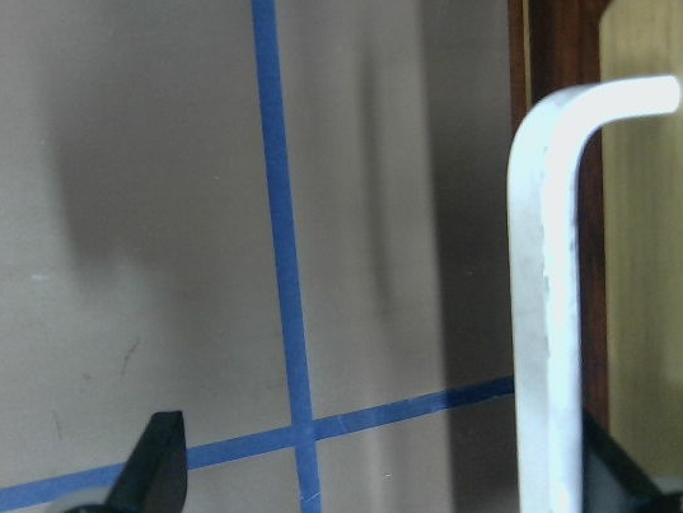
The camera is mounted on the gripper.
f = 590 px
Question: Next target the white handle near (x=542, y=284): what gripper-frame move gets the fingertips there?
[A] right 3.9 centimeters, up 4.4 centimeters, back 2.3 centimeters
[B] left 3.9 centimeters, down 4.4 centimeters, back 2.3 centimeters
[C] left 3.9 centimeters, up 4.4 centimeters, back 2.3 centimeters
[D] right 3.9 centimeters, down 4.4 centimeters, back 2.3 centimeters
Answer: [A] right 3.9 centimeters, up 4.4 centimeters, back 2.3 centimeters

